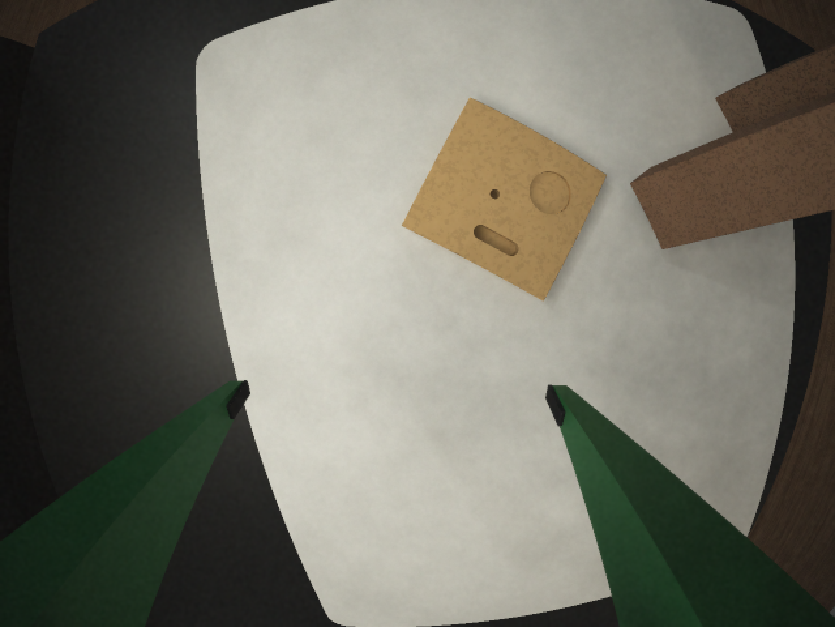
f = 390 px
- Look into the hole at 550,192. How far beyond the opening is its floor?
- 0.003m
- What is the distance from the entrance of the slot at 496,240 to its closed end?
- 0.009m
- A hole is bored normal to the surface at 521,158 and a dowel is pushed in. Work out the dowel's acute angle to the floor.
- 90 deg
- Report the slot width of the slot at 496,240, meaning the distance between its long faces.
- 0.008m
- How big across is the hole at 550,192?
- 0.023m
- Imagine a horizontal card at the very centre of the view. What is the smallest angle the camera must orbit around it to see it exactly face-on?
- 11 deg
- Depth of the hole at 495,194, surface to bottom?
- 0.007m
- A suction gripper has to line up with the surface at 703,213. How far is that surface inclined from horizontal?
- 64 deg
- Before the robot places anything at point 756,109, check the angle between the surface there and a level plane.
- 90 deg
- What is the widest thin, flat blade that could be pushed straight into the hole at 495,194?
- 0.005m
